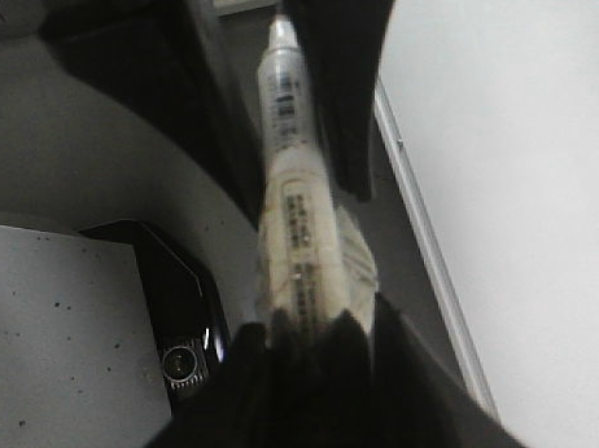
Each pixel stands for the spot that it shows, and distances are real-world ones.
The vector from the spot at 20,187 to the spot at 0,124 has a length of 135 mm.
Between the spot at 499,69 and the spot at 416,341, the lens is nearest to the spot at 416,341.
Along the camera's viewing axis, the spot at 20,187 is 1178 mm out.
